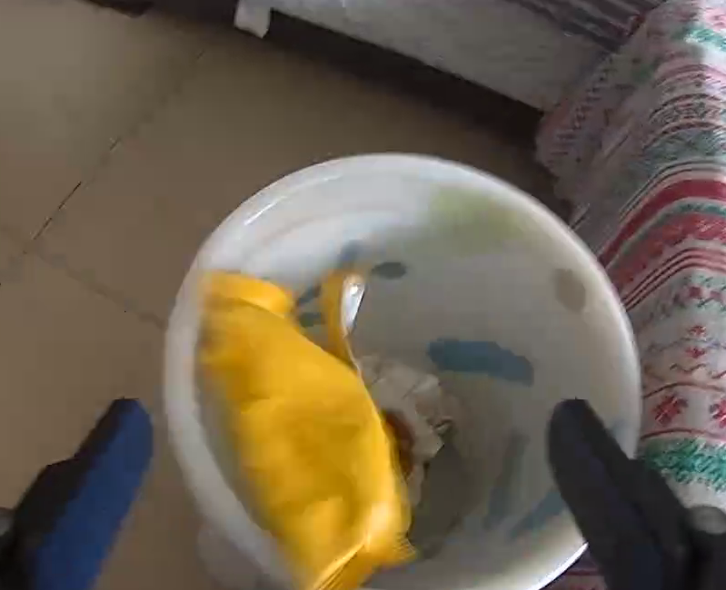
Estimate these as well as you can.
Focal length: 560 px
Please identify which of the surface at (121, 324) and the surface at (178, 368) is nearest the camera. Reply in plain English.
The surface at (178, 368) is closest.
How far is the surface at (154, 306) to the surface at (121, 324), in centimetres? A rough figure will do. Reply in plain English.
About 4 centimeters.
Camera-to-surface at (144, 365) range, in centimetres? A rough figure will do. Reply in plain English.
Somewhere near 49 centimeters.
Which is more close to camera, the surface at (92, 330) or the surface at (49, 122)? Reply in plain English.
The surface at (92, 330).
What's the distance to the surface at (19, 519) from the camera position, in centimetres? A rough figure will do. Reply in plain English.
7 centimeters or so.
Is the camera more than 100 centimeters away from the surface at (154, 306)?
No
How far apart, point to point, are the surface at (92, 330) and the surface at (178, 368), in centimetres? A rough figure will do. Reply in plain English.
It comes to 38 centimeters.
